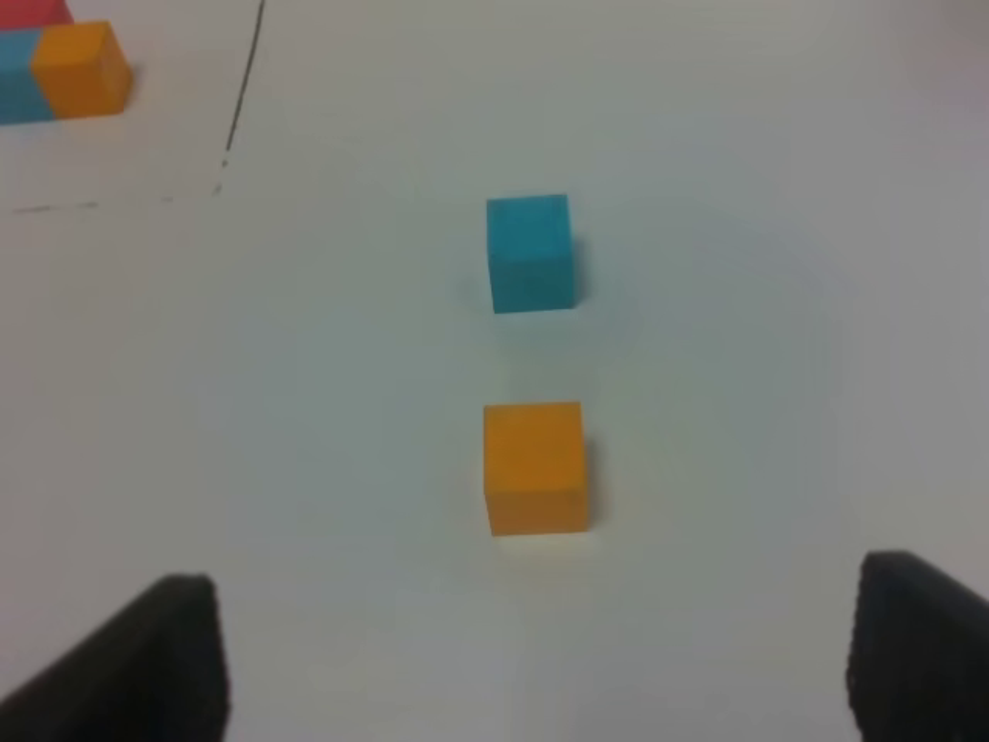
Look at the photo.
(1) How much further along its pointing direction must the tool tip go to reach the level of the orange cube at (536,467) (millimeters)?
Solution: 224 millimeters
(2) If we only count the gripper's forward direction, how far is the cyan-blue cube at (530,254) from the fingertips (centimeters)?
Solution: 32.2 centimeters
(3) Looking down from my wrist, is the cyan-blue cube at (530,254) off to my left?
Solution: no
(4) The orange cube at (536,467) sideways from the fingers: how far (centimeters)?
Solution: right by 1.4 centimeters
